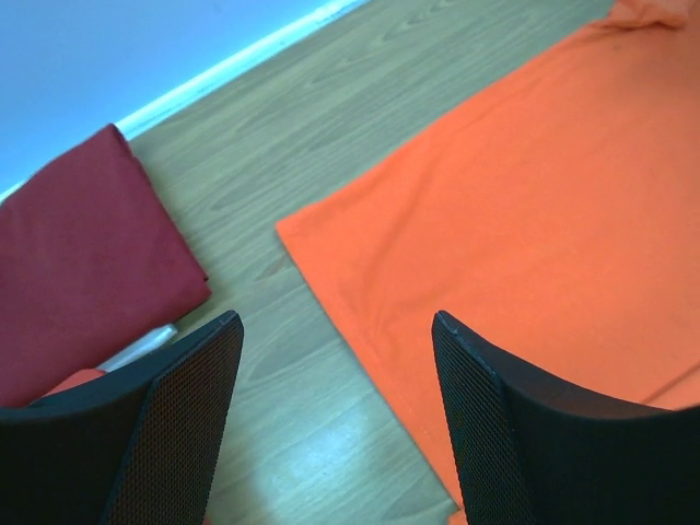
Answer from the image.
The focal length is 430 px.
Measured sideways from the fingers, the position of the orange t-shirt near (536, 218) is 16.6 cm right.
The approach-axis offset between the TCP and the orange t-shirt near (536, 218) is 18.9 cm.
